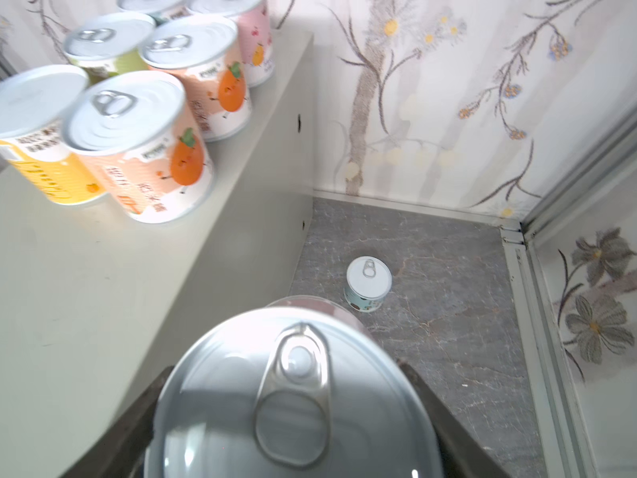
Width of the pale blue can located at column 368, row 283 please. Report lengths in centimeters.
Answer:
Edge to edge, the pale blue can located at column 368, row 283 spans 7.4 cm.
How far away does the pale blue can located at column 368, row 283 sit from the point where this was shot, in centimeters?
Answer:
Looking through the camera, the pale blue can located at column 368, row 283 is about 46.2 cm away.
